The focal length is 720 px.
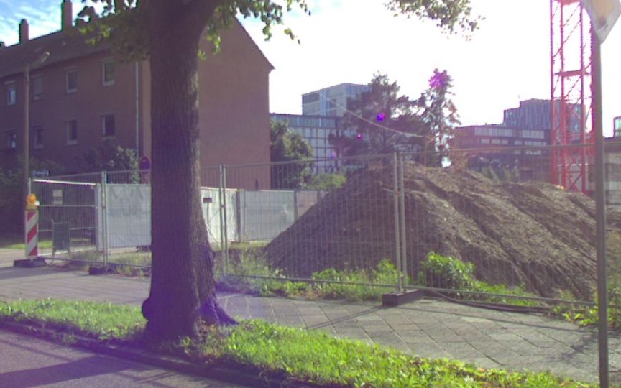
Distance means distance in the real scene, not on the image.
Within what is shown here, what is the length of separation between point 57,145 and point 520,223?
29.2 m

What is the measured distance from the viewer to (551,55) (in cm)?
4526

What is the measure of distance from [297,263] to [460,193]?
4.25m

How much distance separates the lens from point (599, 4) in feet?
16.4

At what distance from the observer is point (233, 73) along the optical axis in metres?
39.4

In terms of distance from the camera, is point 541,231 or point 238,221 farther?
point 238,221

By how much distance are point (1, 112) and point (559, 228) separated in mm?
35740

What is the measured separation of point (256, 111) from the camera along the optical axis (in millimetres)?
40809

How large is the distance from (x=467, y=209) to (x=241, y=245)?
415 inches

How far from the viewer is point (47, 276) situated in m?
13.7

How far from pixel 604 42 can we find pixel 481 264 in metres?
10.1

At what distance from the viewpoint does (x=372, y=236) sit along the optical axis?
1595 centimetres

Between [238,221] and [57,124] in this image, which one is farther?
[57,124]

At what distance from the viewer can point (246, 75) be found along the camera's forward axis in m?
40.3

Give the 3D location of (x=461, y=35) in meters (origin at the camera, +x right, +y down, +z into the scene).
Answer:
(2.38, -2.44, 11.49)

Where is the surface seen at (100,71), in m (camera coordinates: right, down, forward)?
(-10.89, -6.18, 36.67)

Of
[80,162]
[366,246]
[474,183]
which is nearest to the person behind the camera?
[366,246]

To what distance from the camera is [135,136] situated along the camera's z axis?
3449 centimetres

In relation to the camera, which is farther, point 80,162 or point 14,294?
point 80,162

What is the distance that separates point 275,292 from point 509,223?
7848 mm

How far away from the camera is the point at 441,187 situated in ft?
58.2

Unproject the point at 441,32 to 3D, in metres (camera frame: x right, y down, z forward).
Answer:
(2.05, -2.47, 11.40)

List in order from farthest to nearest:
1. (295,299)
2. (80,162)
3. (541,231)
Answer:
(80,162) → (541,231) → (295,299)
